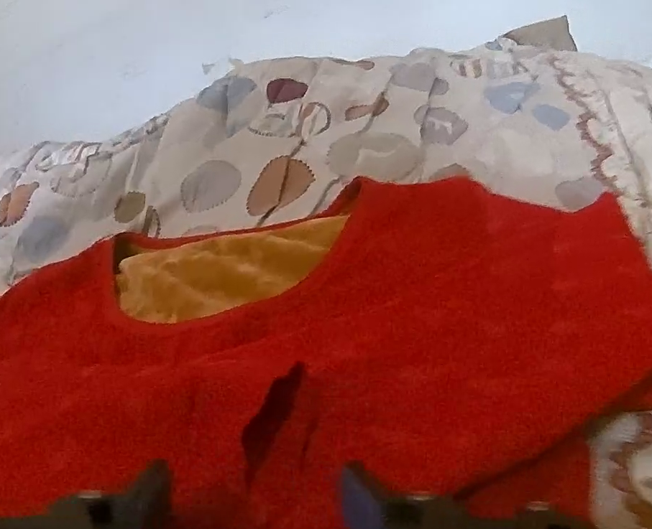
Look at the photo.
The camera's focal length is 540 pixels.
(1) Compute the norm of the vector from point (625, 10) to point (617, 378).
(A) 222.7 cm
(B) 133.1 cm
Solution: B
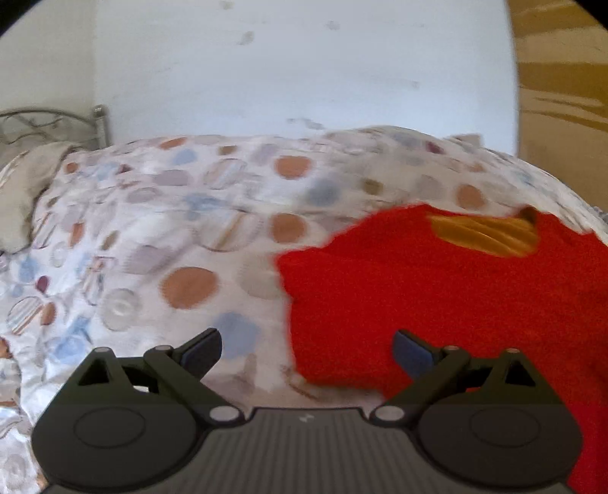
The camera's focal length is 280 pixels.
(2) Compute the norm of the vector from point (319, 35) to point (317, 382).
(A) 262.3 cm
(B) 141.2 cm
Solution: B
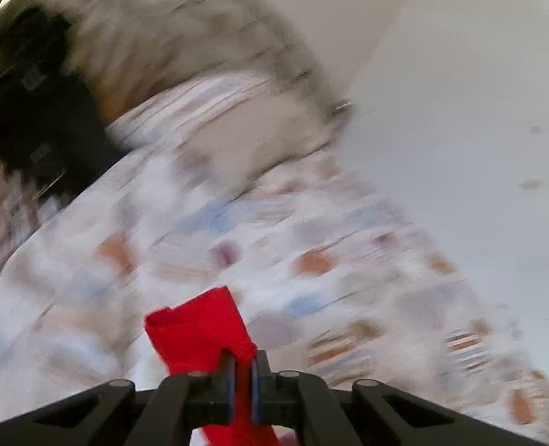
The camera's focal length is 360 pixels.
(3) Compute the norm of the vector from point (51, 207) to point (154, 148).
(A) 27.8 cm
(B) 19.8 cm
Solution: B
